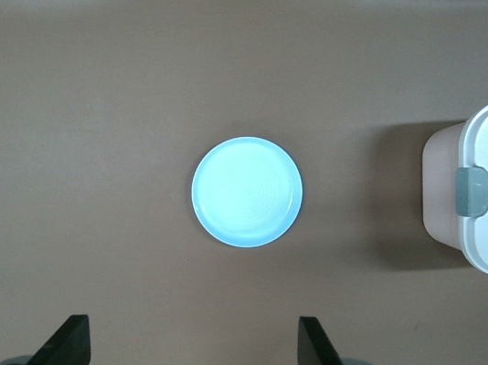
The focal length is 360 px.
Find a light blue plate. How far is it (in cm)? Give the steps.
Position in the image: (246, 181)
Edges: (192, 192), (302, 192)
Span in the image = 302 - 192 = 110 px
Physical span ~ 18.6 cm
Depth = focal length * physical span / span in the image = 360 * 18.6 / 110 = 60.9 cm
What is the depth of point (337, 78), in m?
0.602
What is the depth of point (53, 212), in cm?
61.3
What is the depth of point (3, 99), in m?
0.598
